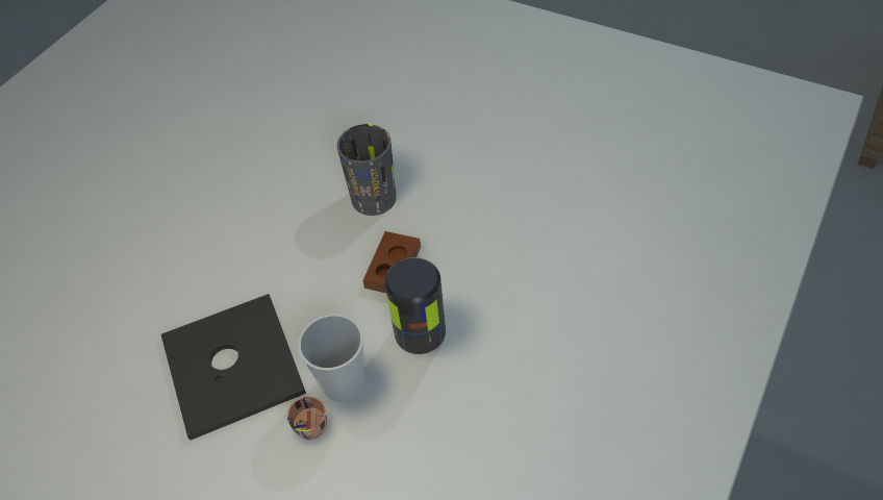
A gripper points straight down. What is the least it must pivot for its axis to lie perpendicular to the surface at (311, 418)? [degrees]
0
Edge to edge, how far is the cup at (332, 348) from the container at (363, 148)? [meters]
0.229
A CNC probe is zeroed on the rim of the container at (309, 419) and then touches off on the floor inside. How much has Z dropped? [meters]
0.023
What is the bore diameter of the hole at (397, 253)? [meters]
0.026
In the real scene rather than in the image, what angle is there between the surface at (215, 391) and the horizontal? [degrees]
0
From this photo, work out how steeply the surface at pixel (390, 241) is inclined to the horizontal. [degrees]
1
